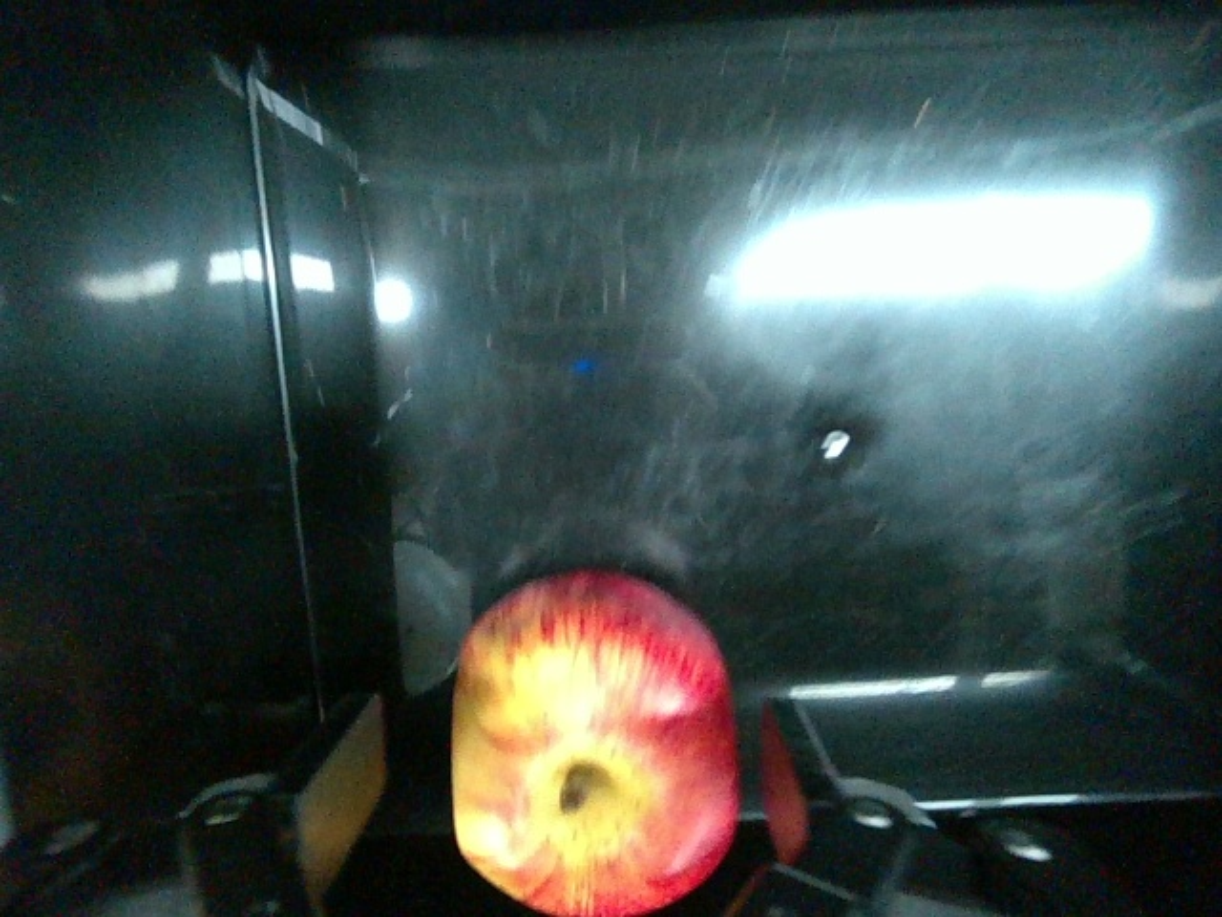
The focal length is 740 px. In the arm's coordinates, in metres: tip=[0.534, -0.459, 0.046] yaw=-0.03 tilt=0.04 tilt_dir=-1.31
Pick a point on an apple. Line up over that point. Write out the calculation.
Apple: pixel (592, 757)
Spot straight below the gripper: (570, 746)
Offset right in the image ~ 0.006 m
Offset up in the image ~ 0.006 m
Image right, in the arm's axes = (cos(yaw), sin(yaw)) = (cos(-0.03), sin(-0.03)) = (1.000, -0.030)
Image up, in the arm's axes = (-sin(yaw), cos(yaw)) = (0.030, 1.000)
Move = offset right * image right + offset up * image up = 0.006 * (1.000, -0.030) + 0.006 * (0.030, 1.000) = (0.006, 0.006) m
New position = tip + move = (0.534, -0.459) + (0.006, 0.006) = (0.540, -0.453) m
Length of the move = sqrt(0.006**2 + 0.006**2) = 0.008 m
Lined up to begin with (within 0.02 m)? 0.008 < 0.02, so yes
